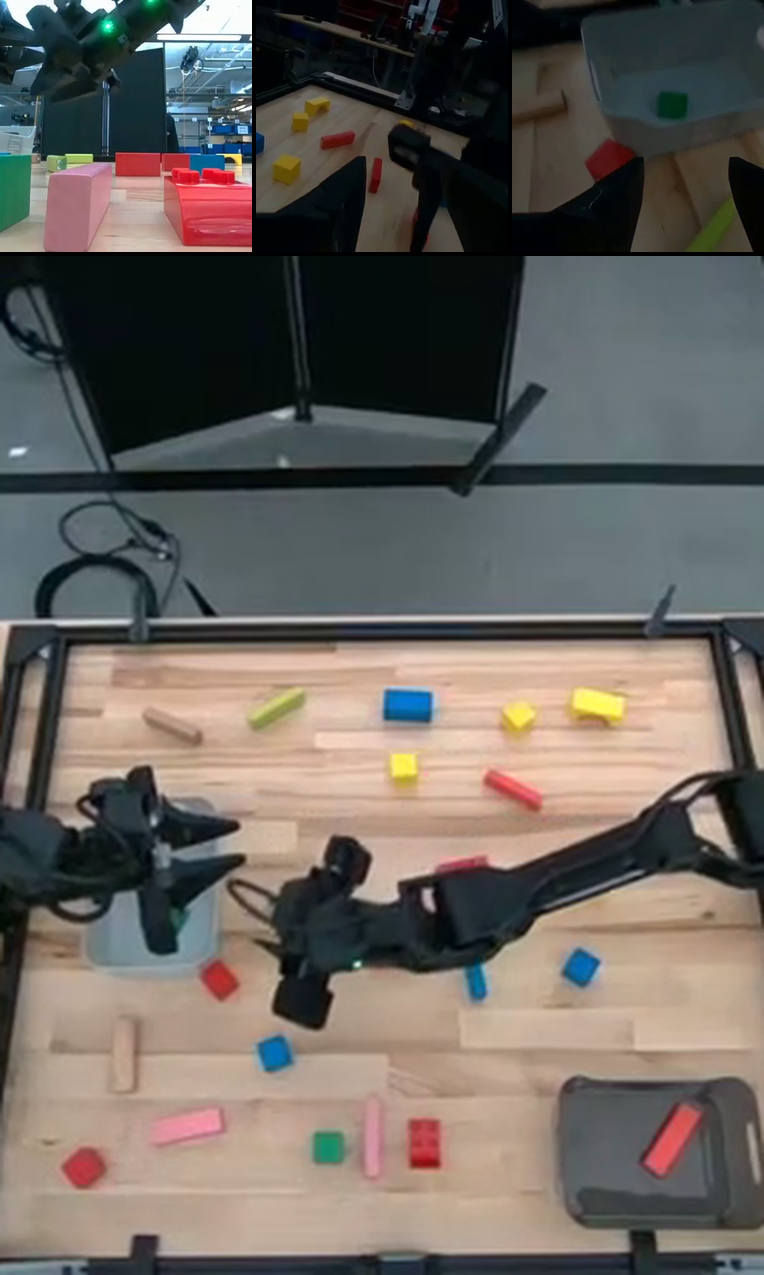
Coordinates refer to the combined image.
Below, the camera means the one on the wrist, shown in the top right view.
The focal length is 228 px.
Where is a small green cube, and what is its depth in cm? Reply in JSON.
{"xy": [670, 103], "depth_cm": 24.6}
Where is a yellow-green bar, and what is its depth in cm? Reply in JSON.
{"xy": [714, 225], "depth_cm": 16.9}
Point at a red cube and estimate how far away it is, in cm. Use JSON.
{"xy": [607, 157], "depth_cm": 19.4}
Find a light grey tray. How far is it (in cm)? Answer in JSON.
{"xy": [741, 126], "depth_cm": 22.8}
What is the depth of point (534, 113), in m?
0.251
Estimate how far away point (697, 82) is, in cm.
29.0
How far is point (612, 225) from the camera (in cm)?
6.4
